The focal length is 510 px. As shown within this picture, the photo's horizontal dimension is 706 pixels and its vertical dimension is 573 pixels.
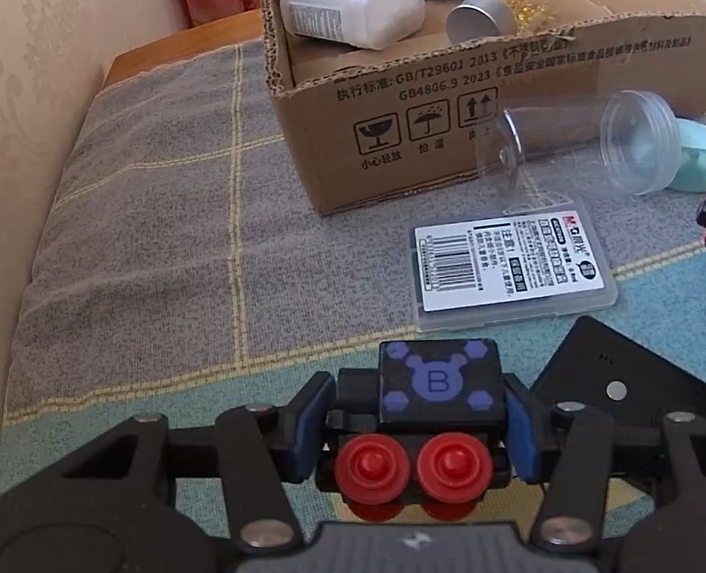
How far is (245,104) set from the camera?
328mm

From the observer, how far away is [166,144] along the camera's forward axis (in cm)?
31.3

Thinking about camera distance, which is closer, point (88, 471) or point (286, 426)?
point (88, 471)

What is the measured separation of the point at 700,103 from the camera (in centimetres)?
23.9

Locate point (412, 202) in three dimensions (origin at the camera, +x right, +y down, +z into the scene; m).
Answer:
(0.029, -0.042, 0.251)

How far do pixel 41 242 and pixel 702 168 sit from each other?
0.391 metres

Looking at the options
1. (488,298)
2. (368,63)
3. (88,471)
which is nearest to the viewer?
(88,471)

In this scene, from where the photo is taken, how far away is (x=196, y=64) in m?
0.368

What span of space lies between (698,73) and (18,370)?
409 mm

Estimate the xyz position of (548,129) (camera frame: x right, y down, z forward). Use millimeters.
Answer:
(79, -65, 191)

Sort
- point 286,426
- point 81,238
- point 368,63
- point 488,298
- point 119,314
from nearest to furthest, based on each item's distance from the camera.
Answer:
point 286,426, point 488,298, point 119,314, point 81,238, point 368,63

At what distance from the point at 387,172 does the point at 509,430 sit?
0.149 metres

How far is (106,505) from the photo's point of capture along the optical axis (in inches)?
2.53

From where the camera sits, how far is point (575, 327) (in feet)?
0.618

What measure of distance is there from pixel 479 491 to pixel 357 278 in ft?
0.444

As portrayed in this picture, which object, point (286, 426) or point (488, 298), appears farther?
point (488, 298)

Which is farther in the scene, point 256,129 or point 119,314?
point 256,129

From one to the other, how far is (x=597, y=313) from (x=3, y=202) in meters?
0.336

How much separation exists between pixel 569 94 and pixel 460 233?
90 mm

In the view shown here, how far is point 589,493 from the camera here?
6.6cm

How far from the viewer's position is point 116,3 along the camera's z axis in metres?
0.485

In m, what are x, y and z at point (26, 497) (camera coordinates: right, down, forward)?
(-0.052, 0.033, 0.063)

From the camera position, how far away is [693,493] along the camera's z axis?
2.31 inches
